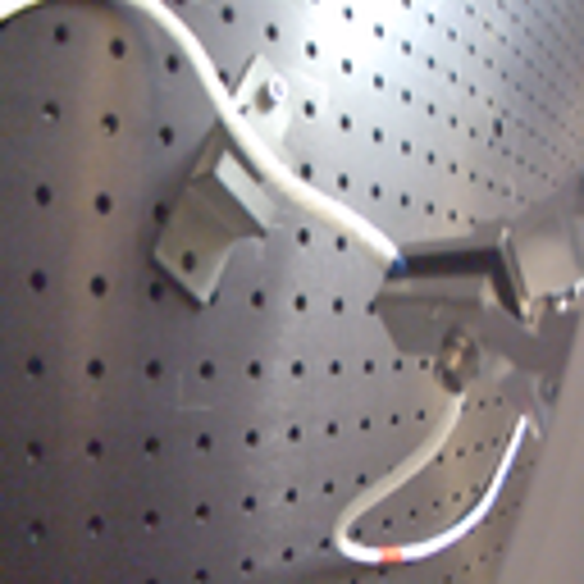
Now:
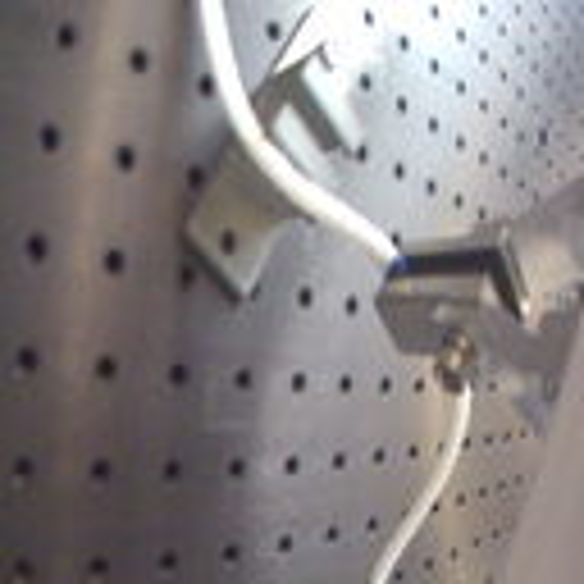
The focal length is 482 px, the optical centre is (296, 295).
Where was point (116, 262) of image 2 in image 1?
[100, 286]
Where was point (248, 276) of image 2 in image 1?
[206, 287]
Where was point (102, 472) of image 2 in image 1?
[96, 448]
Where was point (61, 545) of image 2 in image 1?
[66, 508]
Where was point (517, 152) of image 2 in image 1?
[469, 147]
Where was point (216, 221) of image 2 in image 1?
[178, 246]
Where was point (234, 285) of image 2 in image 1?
[195, 295]
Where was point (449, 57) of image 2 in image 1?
[394, 70]
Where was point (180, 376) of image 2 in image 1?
[155, 371]
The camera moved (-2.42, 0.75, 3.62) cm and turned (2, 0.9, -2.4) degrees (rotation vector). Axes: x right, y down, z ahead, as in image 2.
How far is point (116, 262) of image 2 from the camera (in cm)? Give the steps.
Same point in image 1: (100, 286)
Lens distortion: too large to triangulate
Estimated depth ≈ 14.4 cm
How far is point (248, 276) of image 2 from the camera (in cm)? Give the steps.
Same point in image 1: (206, 287)
Lens distortion: small
With the camera's turn undone = (206, 287) rotated by (-2, -0.9, 2.4) degrees = (198, 300)
Parallax in x = 198 − 248 = -50 px
Pixels from centre = 198 − 296 = -98 px
Depth = (focal length × move right − pixels from centre × move ahead) / parallax = (482 × (-2.42) − (-98) × 3.62) / (-50) = (-1166.44 − (-354.76)) / (-50) = -811.68 / (-50) = 16.2 cm
